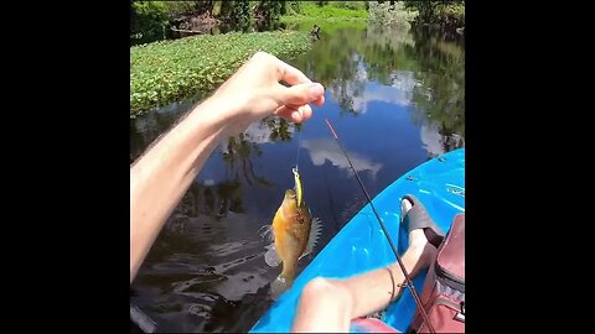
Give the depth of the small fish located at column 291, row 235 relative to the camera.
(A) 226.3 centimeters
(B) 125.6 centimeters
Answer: (B) 125.6 centimeters
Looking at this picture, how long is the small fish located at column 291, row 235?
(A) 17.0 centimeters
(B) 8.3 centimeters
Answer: (A) 17.0 centimeters
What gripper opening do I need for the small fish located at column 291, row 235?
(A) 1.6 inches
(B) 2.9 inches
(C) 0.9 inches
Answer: (B) 2.9 inches
